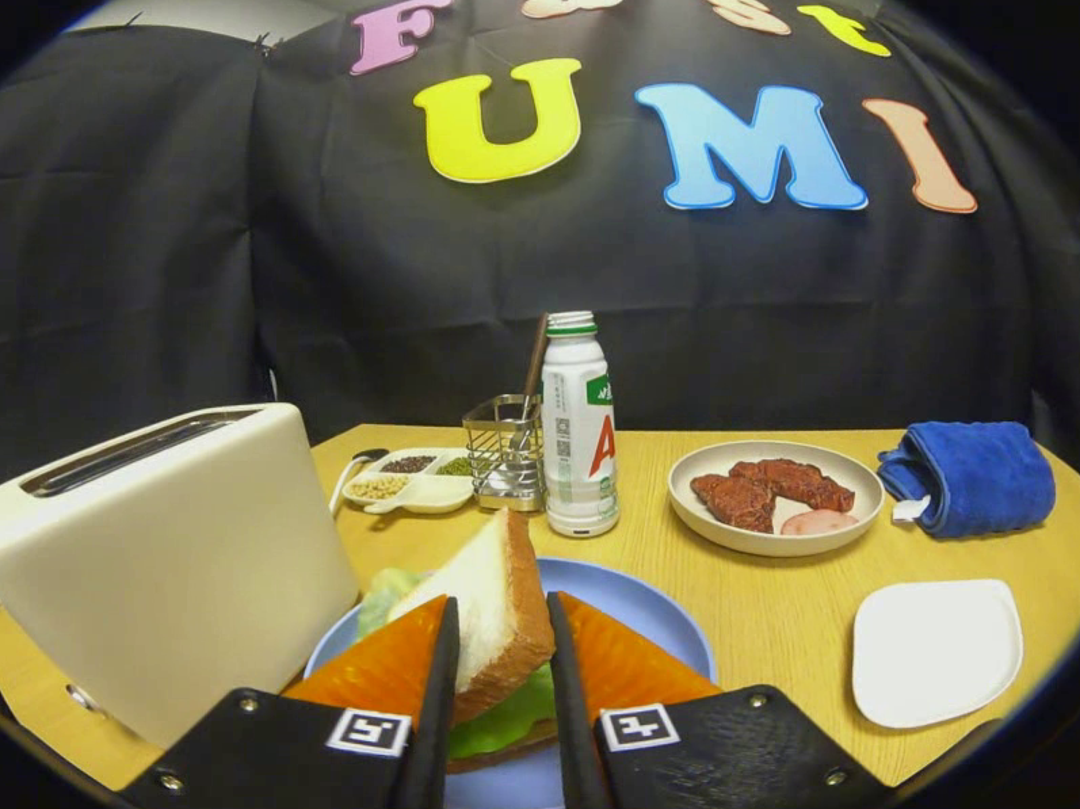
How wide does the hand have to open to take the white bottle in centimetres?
5.5 cm
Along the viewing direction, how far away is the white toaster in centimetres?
12.6 cm
